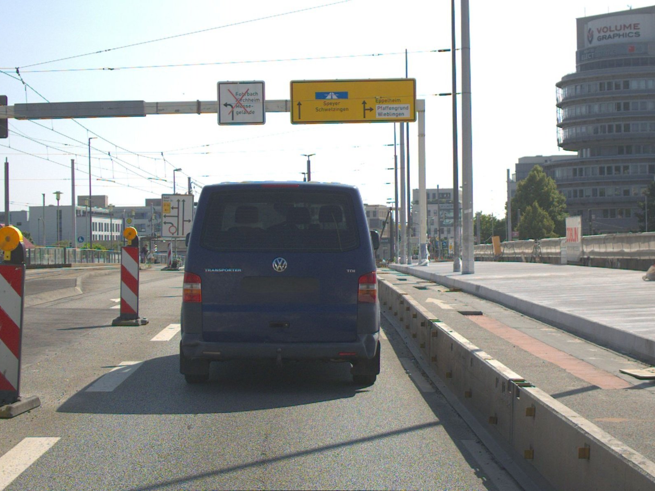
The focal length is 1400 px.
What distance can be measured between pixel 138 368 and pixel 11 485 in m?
6.65

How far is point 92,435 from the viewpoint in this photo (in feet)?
33.5

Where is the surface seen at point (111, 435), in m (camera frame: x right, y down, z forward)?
(-1.56, 1.36, 10.13)

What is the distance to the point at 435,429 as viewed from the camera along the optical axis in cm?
1061

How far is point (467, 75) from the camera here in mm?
47949

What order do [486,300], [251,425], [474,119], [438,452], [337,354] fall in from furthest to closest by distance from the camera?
1. [474,119]
2. [486,300]
3. [337,354]
4. [251,425]
5. [438,452]

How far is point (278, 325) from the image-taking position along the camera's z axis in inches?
484

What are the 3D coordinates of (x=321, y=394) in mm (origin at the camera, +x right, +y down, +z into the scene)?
(-55, 1344, 12725)

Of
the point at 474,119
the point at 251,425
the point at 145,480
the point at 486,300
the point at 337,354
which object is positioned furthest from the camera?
the point at 474,119

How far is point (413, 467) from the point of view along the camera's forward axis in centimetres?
888

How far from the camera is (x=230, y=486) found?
828 cm

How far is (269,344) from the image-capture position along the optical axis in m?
12.3

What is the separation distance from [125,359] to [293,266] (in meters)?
4.27

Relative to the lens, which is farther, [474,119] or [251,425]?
[474,119]

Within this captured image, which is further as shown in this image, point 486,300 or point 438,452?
point 486,300

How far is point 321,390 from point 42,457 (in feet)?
13.9

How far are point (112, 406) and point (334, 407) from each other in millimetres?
1866

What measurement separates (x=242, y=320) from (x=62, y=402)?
174 centimetres

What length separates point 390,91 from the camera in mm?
64816

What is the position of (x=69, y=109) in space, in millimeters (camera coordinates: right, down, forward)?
(-12007, -6320, 65133)

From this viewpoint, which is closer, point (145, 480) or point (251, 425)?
point (145, 480)

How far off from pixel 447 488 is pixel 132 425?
325cm

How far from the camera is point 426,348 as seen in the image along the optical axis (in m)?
17.4
